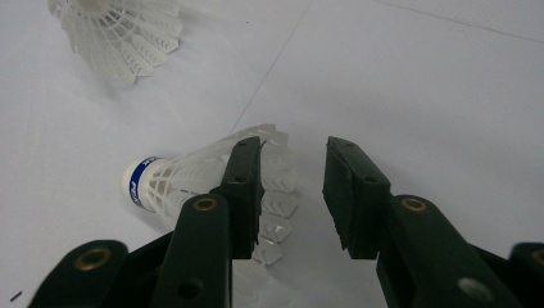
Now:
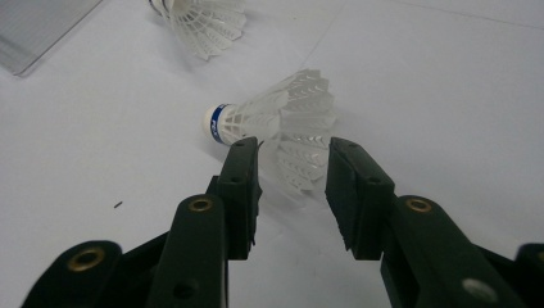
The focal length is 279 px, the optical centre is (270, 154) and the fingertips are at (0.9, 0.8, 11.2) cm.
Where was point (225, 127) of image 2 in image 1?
[148, 192]
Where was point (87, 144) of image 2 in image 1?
out of view
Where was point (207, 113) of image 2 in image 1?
[126, 172]
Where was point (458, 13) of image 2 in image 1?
[453, 19]
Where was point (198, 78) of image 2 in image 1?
[123, 108]
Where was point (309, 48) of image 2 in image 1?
[266, 66]
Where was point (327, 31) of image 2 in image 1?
[289, 41]
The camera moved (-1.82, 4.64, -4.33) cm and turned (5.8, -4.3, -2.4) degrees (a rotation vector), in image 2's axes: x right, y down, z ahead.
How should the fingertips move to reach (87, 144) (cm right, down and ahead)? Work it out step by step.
Same point in image 1: out of view, so can't triangulate
Depth ≈ 21.1 cm
Right of the camera ≈ -14.0 cm
Down from the camera ≈ -0.8 cm
Offset = (right, down, depth) - fingertips = (-14.0, -0.8, 21.1) - (0.9, 0.8, 11.2) = (-14.9, -1.6, 9.9) cm
If I closed now, would that point be between the fingertips? no
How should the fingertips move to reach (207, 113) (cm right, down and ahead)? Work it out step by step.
Same point in image 1: (126, 172)
Lens distortion: small
Corrected for the turn = (126, 172) rotated by (-5.8, 4.3, 2.4) degrees = (149, 194)
Disparity in y = 194 - 113 = 81 px
Pixels from centre = 194 - 154 = 40 px
Depth = (focal length × move down - pixels from centre × move ahead) / disparity = (279 × 4.64 - 40 × (-4.33)) / 81 = (1294.56 - (-173.2)) / 81 = 1467.76 / 81 = 18.1 cm
Right of the camera = (x - centre x) × depth / focal length = (207 - 270) × 18.1 / 279 = -4.1 cm
Down from the camera = (y - centre y) × depth / focal length = (113 - 154) × 18.1 / 279 = -2.7 cm
Offset = (right, down, depth) - fingertips = (-4.1, -2.7, 18.1) - (0.9, 0.8, 11.2) = (-5.0, -3.5, 6.9) cm
If I closed now, would that point be between the fingertips? no
